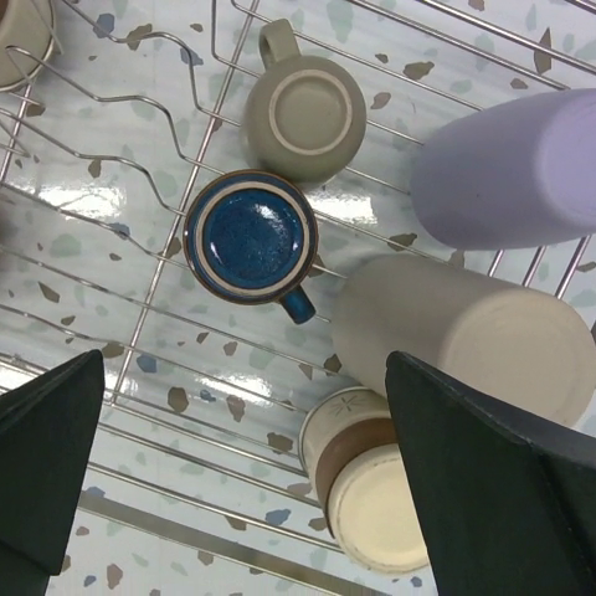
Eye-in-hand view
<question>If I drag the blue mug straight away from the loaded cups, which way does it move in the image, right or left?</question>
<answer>Left.</answer>
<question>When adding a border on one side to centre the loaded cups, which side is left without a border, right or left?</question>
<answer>Left.</answer>
